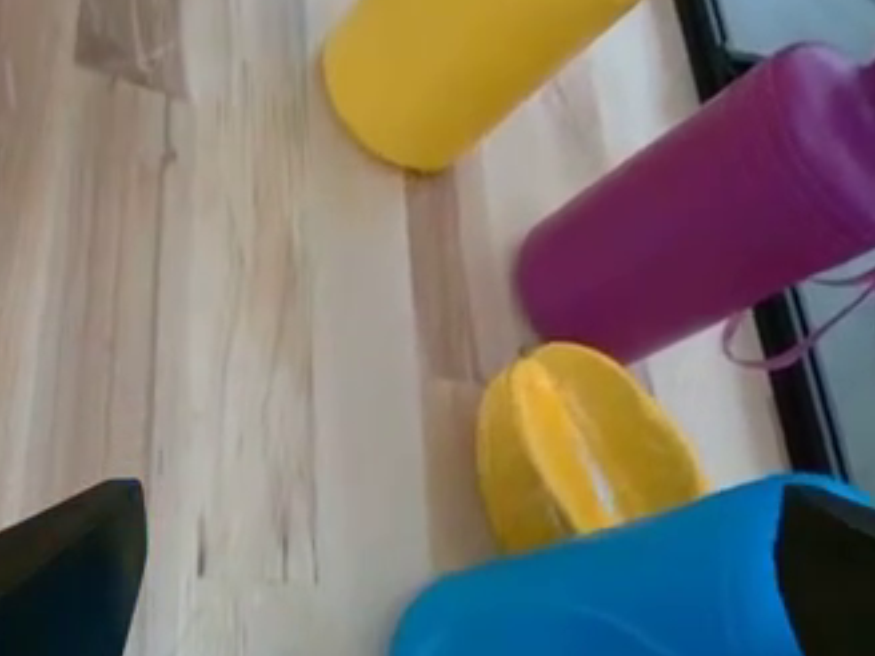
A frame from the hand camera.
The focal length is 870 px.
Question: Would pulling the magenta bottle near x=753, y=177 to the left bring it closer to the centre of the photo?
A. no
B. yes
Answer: B

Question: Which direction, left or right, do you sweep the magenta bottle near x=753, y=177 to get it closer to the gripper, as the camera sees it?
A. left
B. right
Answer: A

